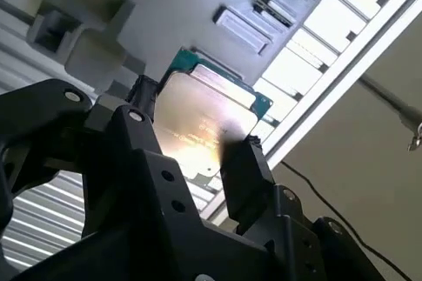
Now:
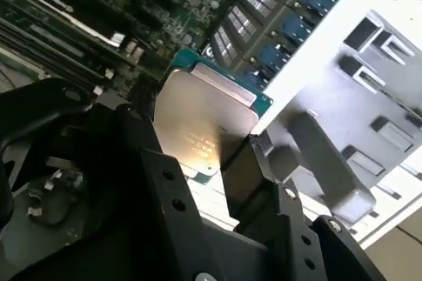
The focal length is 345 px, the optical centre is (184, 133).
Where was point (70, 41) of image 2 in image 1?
out of view
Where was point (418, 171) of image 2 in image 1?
[290, 87]
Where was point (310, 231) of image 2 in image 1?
on the gripper
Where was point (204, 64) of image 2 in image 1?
moved
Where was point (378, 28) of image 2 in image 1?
out of view
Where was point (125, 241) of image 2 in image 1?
on the gripper
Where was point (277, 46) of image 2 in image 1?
out of view
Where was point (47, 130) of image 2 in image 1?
on the gripper
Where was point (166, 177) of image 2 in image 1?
on the gripper
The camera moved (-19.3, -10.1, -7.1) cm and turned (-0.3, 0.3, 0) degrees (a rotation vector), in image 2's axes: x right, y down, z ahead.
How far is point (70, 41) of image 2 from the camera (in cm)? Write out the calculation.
In image 1: out of view, so can't triangulate
Estimated depth: about 31.5 cm
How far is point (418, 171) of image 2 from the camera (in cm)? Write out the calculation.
In image 1: (290, 87)
Lens distortion: small
Without the rotation = (290, 87) rotated by (0.3, -0.3, 0) degrees = (288, 85)
Shift in x = 288 - 418 = -130 px
Pixels from centre = 288 - 184 = 104 px
Depth = (focal length * move right - pixels from centre * move ahead) / shift = (345 * (-19.3) - 104 * (-7.1)) / (-130) = (-6658.5 - (-738.4)) / (-130) = -5920.1 / (-130) = 45.5 cm
